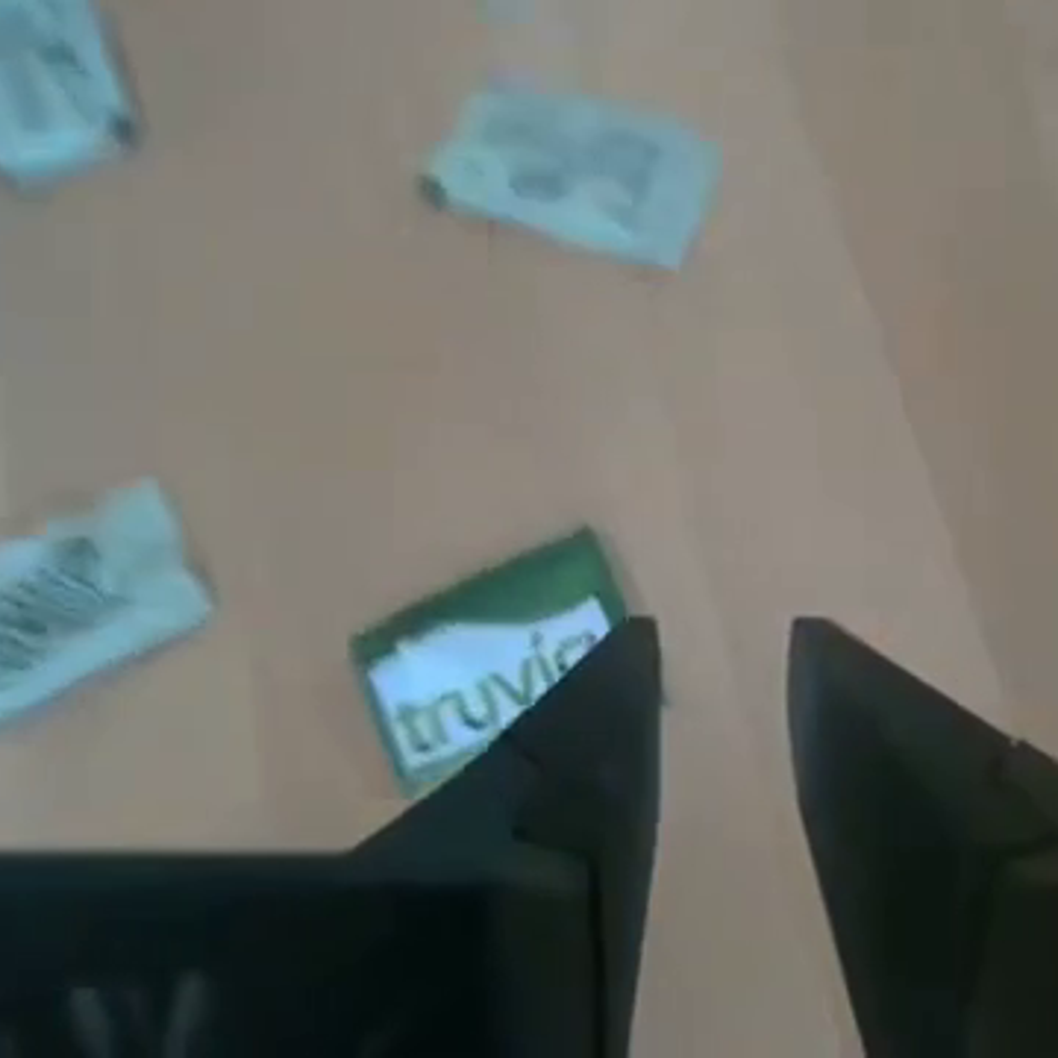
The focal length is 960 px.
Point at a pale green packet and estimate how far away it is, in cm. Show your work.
Position in the image: (574, 166)
Edges: (453, 132), (706, 207)
Span in the image = sqrt((706 - 453)^2 + (207 - 132)^2) = 264 px
Real span ≈ 6.1 cm
Distance = focal length * real span / span in the image = 960 * 6.1 / 264 = 22.2 cm
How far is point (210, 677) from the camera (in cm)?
19.1
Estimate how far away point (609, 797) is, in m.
0.066
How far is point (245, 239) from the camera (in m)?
0.216
